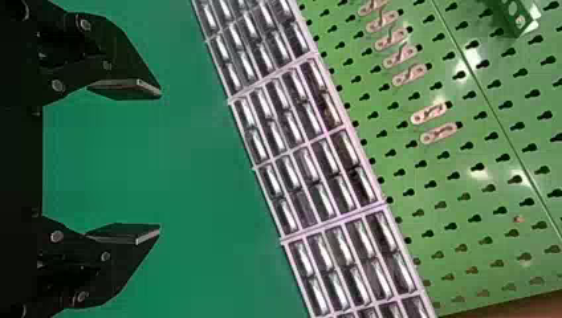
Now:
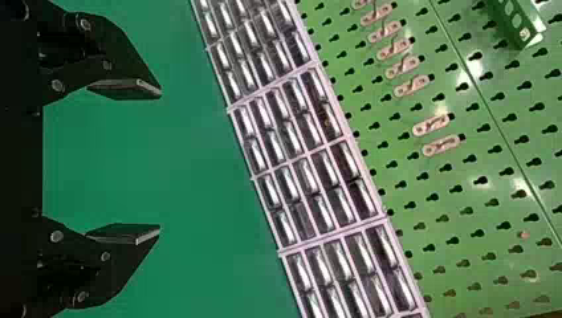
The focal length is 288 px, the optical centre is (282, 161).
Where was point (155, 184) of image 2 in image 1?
[161, 173]
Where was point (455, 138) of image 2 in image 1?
[452, 126]
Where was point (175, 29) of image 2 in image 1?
[175, 22]
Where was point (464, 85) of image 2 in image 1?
[461, 73]
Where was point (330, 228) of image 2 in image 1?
[331, 215]
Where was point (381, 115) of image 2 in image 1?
[379, 105]
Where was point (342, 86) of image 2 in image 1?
[341, 77]
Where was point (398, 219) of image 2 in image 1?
[397, 206]
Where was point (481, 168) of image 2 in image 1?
[478, 155]
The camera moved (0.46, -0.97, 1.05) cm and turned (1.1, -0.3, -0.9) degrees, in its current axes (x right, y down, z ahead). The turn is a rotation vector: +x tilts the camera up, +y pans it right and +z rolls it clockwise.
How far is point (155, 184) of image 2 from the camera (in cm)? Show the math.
In image 1: (161, 173)
Lens distortion: small
Without the rotation = (161, 173) rotated by (-1.1, 0.3, 0.9) degrees = (162, 177)
Parallax in x = 162 − 155 = 7 px, too small to triangulate
Depth ≈ 39.3 cm
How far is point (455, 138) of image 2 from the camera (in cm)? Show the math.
In image 1: (452, 126)
Lens distortion: small
Without the rotation = (452, 126) rotated by (-1.1, 0.3, 0.9) degrees = (454, 134)
Parallax in y = 134 − 138 = -4 px, too small to triangulate
Depth ≈ 61.9 cm
